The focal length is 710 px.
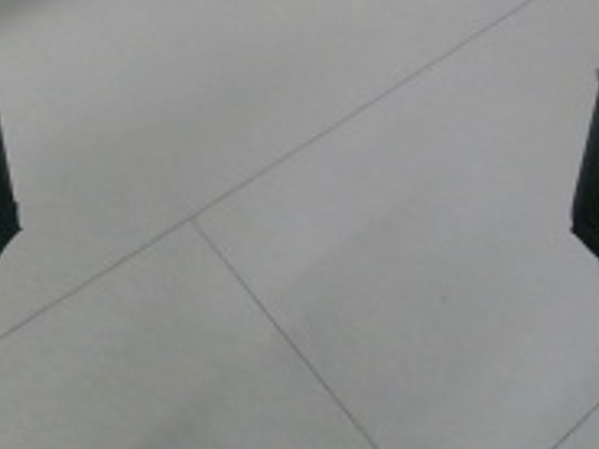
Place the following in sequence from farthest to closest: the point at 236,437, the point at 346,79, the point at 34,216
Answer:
the point at 346,79 → the point at 34,216 → the point at 236,437

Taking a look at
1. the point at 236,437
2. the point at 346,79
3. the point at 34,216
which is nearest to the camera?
the point at 236,437

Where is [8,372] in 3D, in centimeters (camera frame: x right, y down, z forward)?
(-6.6, 3.3, 15.7)

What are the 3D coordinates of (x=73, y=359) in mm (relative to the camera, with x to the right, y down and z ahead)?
(-51, 30, 159)

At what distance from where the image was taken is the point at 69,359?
159 mm

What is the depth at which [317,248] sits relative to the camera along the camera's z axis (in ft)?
0.577

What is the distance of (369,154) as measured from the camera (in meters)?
0.190

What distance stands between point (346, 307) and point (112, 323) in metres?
0.055

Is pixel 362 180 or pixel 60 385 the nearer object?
pixel 60 385

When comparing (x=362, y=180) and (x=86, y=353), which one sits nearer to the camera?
(x=86, y=353)

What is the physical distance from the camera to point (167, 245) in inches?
6.85

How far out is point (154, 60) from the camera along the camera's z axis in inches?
7.99

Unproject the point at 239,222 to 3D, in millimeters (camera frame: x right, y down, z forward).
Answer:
(-15, -1, 178)

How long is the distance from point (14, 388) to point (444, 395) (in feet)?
0.311

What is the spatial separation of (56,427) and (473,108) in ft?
0.443

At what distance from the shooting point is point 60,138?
18.8cm

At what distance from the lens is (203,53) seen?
20.5cm

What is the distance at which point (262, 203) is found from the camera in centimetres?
18.1

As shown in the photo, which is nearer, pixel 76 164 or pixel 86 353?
pixel 86 353

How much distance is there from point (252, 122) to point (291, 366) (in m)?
0.069

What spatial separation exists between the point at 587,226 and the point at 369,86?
0.354 ft

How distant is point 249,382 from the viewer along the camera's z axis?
0.159m
